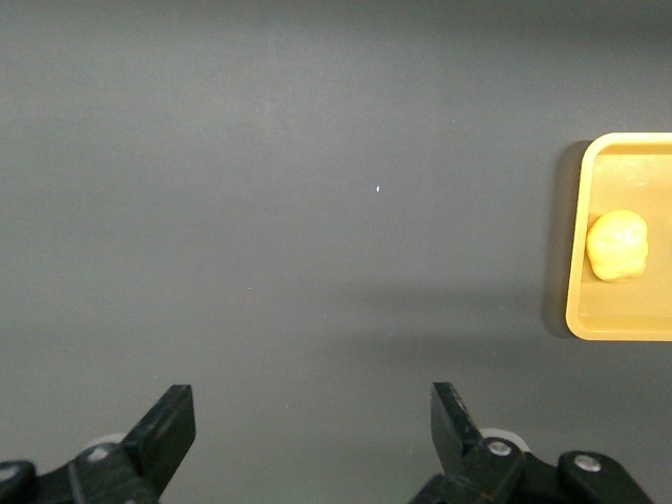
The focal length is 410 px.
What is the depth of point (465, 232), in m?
0.540
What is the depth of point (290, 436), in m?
0.601
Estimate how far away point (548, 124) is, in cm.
51.2
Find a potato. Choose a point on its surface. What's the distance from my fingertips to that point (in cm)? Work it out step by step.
Where the fingertips would meet: pixel (313, 410), depth ≈ 16.4 cm
Potato: pixel (616, 244), depth ≈ 48.5 cm
Ahead = object depth − fingertip depth = 48.5 − 16.4 = 32.1 cm
Right of the fingertips ≈ 34.4 cm
Down from the fingertips ≈ -7.7 cm
Straight-line distance = √(ahead² + right² + down²) = √(32.1² + 34.4² + (-7.7)²) = 47.7 cm
